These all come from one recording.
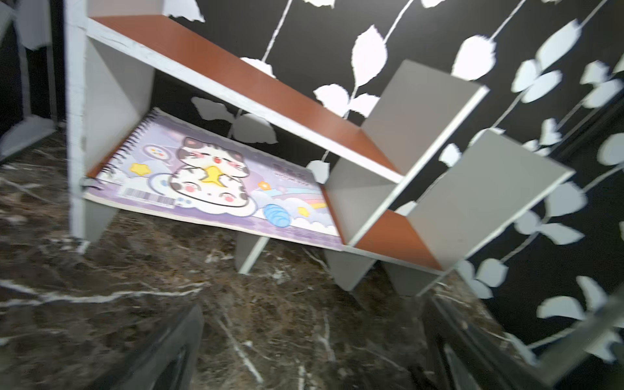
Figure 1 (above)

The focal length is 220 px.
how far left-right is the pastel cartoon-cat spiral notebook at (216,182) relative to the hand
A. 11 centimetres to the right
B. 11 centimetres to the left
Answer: B
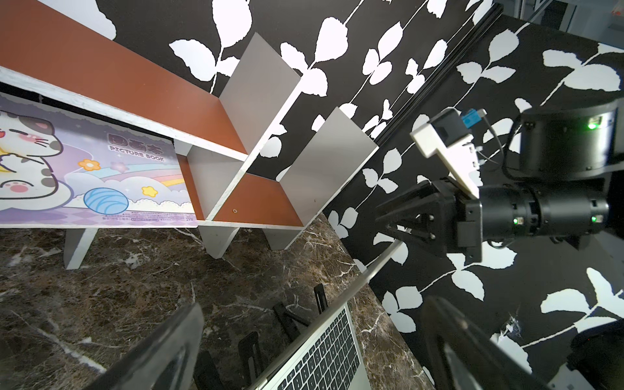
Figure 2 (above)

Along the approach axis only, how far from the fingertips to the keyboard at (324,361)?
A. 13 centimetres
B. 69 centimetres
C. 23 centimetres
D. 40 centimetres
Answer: A
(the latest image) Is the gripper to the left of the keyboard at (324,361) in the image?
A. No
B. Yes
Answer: B
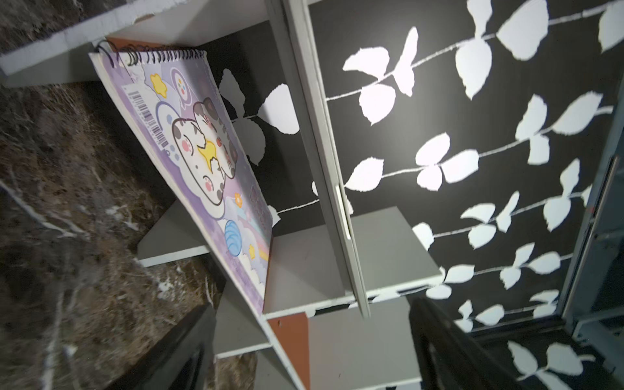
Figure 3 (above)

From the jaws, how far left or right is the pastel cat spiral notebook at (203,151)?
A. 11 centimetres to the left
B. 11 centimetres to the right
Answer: A
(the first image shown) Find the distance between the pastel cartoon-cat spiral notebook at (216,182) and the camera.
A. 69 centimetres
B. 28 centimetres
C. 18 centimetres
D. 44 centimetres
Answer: B
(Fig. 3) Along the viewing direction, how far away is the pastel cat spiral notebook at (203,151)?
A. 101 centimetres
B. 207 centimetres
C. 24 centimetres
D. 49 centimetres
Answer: C
